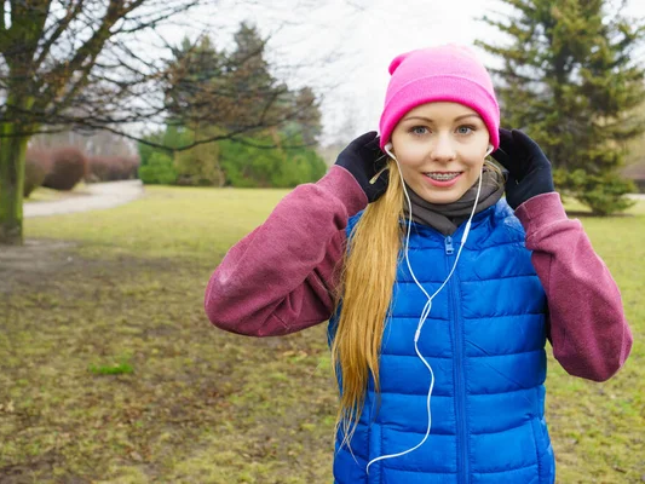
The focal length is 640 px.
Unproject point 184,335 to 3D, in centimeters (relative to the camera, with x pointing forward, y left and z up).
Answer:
(544, 117, -80)

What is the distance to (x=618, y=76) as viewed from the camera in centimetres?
1787

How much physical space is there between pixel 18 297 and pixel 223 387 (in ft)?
10.9

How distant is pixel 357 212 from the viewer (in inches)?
62.8

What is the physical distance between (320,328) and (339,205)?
464 centimetres

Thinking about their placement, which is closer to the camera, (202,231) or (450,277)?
(450,277)

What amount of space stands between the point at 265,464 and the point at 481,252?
7.09ft

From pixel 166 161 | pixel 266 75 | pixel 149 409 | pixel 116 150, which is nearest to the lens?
pixel 149 409

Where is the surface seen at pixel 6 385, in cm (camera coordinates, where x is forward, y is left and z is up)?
(413, 203, -92)

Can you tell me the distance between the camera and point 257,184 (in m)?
38.4

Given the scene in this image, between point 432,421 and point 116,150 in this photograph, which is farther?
point 116,150

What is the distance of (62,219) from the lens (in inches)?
593

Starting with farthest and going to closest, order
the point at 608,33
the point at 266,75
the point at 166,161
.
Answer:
1. the point at 166,161
2. the point at 608,33
3. the point at 266,75

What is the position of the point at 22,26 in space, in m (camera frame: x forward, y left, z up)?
(6.67, 3.12, 2.25)

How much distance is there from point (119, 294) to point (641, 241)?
33.6 ft

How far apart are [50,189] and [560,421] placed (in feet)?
84.7

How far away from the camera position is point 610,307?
1.37m

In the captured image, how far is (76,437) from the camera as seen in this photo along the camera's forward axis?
3.44m

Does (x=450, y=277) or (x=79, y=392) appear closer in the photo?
(x=450, y=277)

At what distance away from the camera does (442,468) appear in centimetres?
148

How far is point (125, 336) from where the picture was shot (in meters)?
5.29

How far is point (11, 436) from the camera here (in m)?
3.41

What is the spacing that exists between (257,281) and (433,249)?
0.44 m
